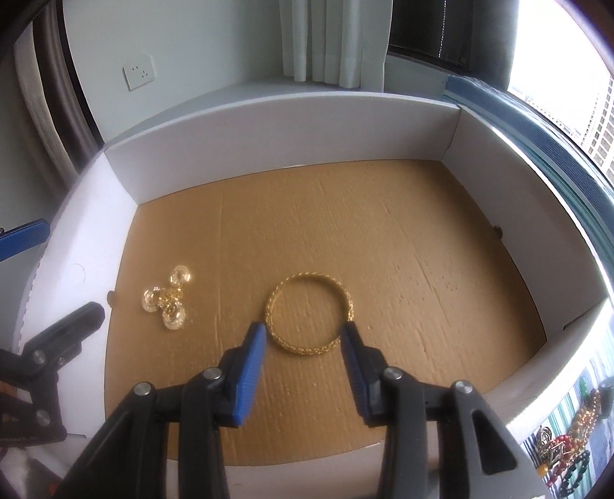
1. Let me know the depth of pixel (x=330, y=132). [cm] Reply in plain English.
Looking through the camera, pixel (x=330, y=132) is about 23.8 cm away.
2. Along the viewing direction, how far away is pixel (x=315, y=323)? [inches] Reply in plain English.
The depth of pixel (x=315, y=323) is 6.6 in.
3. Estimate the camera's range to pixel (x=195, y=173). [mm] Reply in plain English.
The depth of pixel (x=195, y=173) is 243 mm.
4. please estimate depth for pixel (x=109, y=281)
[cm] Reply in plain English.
Pixel (x=109, y=281) sits 17.6 cm from the camera.
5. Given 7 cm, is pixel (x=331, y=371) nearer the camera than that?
No.
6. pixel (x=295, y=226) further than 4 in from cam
Yes.
